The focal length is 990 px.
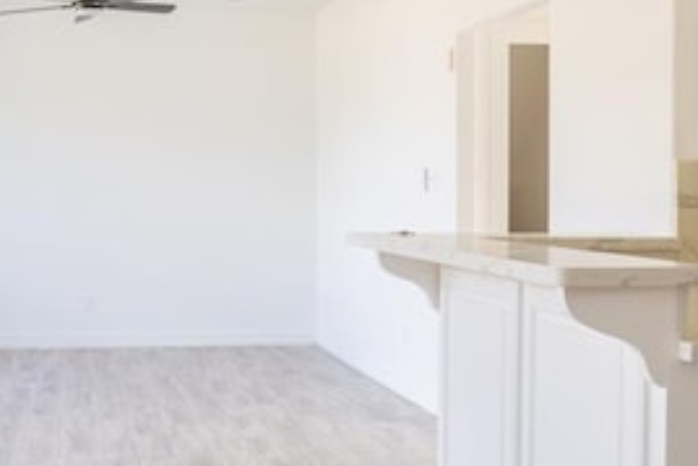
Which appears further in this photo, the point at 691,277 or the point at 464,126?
the point at 464,126

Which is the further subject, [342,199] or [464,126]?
[342,199]

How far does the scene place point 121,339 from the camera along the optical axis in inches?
315

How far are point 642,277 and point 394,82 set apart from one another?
4.40 m

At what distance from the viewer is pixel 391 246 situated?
300 centimetres

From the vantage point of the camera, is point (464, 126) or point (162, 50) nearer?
point (464, 126)

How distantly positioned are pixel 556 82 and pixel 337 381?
10.2 ft

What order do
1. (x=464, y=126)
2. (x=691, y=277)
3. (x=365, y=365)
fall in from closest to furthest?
(x=691, y=277) < (x=464, y=126) < (x=365, y=365)

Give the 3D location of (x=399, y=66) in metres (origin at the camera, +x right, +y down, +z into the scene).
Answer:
(0.30, -1.05, 6.33)

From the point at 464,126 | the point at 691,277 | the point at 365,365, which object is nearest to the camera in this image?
the point at 691,277

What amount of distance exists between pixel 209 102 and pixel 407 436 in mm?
3846

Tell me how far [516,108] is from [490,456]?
4.74 m

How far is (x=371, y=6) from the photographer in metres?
6.88

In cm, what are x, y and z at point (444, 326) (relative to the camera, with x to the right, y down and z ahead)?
(30, 31, 342)

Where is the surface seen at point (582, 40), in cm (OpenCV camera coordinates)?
(91, -77, 412)

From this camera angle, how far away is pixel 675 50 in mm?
3547

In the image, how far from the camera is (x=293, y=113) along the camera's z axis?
8348 millimetres

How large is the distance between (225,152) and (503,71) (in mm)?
3419

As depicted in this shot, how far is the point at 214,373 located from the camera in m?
6.93

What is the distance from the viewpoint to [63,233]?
7.87m

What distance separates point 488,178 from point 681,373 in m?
3.14

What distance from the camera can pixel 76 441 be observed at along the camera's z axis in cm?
492

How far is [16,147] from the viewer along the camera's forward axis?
7727mm
